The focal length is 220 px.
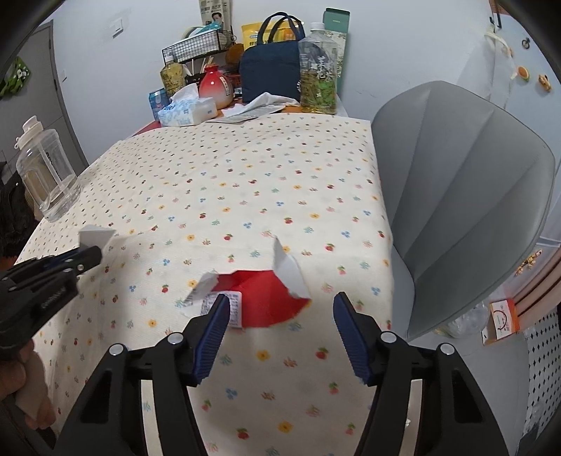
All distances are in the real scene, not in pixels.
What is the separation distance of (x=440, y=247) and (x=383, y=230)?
315 millimetres

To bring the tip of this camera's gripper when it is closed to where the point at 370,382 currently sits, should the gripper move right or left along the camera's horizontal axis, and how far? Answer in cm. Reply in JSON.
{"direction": "right", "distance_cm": 3.0}

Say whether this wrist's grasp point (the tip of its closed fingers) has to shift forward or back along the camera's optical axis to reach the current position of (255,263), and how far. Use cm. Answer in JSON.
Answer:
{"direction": "forward", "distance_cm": 4.4}

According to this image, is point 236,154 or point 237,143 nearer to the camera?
point 236,154

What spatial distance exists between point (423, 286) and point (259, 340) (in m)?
0.451

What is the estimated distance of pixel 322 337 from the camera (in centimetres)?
13.0

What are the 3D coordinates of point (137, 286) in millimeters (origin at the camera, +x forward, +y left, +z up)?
(162, 130, -41)

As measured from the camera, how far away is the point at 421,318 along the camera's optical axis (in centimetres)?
36.6

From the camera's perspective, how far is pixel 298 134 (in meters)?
0.336

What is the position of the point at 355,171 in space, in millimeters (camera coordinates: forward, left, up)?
(259, -99, 90)

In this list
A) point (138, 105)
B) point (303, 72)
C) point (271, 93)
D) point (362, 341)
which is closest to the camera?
point (362, 341)

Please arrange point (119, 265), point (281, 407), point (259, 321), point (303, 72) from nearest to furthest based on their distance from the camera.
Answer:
point (281, 407)
point (259, 321)
point (119, 265)
point (303, 72)

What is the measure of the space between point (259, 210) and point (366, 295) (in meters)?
0.129

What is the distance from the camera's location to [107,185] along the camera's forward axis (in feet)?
0.980

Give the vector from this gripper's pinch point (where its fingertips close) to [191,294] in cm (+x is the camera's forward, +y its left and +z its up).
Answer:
(0.4, 6.1, 0.0)

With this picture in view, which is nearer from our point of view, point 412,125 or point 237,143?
point 237,143

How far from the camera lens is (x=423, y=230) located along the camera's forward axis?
44.6 centimetres

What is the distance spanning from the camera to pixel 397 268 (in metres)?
0.501

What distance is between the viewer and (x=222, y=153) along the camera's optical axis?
1.025 ft

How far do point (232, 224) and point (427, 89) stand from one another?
1.816ft

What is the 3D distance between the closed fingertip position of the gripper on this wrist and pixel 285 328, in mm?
24

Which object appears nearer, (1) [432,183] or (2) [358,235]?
(2) [358,235]

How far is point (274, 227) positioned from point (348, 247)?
2.75 inches

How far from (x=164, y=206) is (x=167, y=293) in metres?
0.124

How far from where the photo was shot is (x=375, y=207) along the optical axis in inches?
8.47

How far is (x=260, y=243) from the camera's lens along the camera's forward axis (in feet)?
0.613

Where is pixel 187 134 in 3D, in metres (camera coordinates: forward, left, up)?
(0.397, 0.202, 0.232)
